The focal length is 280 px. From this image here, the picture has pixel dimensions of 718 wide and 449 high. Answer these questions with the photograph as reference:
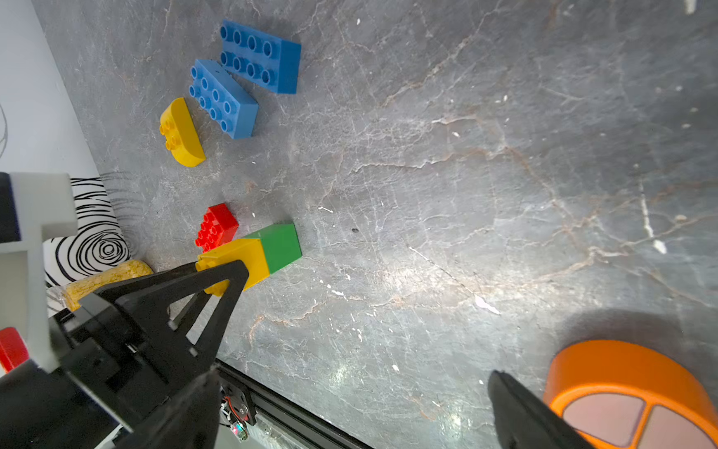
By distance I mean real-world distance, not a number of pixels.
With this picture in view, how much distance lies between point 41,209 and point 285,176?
0.489 ft

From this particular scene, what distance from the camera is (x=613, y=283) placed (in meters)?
0.139

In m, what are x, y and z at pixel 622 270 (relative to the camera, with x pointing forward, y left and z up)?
(0.136, -0.128, -0.021)

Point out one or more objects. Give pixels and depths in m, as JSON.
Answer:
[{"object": "orange dome", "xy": [636, 381], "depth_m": 0.124}]

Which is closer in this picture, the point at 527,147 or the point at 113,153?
the point at 527,147

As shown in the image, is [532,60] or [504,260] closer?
[532,60]

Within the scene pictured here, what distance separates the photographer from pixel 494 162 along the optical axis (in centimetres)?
15.3

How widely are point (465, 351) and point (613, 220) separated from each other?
0.116 meters

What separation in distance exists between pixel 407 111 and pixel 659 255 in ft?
0.456

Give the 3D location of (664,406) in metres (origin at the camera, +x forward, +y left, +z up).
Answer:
(0.116, -0.128, -0.071)

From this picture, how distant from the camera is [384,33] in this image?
16.6 cm

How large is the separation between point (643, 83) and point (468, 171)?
74 mm

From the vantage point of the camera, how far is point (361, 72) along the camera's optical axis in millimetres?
180

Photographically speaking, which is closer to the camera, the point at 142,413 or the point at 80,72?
the point at 142,413

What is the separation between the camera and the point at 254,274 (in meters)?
0.221

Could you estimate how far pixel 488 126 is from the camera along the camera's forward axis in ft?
0.492

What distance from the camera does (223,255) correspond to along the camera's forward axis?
0.205 meters

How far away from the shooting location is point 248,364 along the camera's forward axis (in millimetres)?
407
